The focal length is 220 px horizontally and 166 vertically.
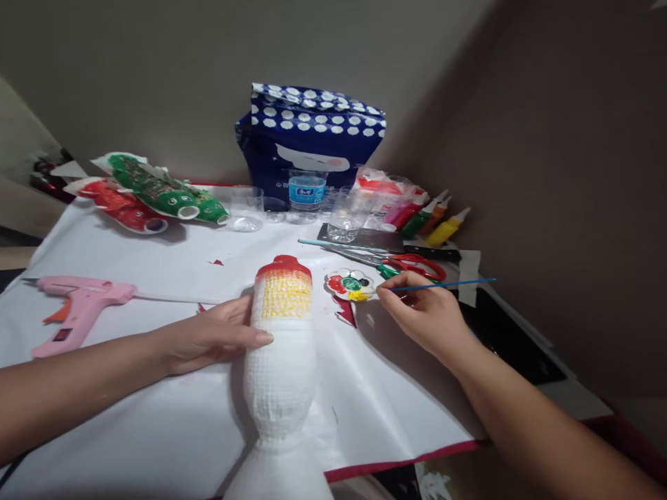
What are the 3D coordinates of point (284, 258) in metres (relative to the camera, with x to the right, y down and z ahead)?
(-0.061, 0.014, 0.262)

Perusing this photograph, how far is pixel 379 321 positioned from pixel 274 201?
1.127ft

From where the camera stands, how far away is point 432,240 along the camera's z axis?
47.7 centimetres

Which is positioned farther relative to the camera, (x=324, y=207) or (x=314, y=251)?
(x=324, y=207)

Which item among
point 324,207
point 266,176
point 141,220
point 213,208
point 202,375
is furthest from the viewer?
point 324,207

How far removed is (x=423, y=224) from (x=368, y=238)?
0.409ft

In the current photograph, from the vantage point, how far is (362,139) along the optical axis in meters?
0.356

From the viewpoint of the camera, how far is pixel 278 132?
321mm

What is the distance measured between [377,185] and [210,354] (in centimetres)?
47.6

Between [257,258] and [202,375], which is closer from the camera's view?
[202,375]

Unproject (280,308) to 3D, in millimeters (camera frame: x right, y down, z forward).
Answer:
(-51, 75, 203)

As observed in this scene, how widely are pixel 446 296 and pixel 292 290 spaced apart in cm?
16.0

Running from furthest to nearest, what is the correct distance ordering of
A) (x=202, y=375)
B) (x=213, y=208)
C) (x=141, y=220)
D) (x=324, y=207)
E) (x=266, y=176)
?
(x=324, y=207), (x=266, y=176), (x=213, y=208), (x=141, y=220), (x=202, y=375)

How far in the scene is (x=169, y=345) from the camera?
16.4 centimetres

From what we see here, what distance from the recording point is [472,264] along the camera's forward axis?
1.421ft

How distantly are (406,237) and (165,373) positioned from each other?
0.479 meters

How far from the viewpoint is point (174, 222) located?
38.3 cm

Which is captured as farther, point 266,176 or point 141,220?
point 266,176

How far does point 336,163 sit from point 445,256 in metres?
0.306

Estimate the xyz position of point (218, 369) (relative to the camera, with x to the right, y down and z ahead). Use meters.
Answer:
(-0.121, 0.169, 0.217)

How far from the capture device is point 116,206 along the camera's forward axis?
305 mm

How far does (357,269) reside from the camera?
0.376 meters

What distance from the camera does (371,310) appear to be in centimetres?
31.8
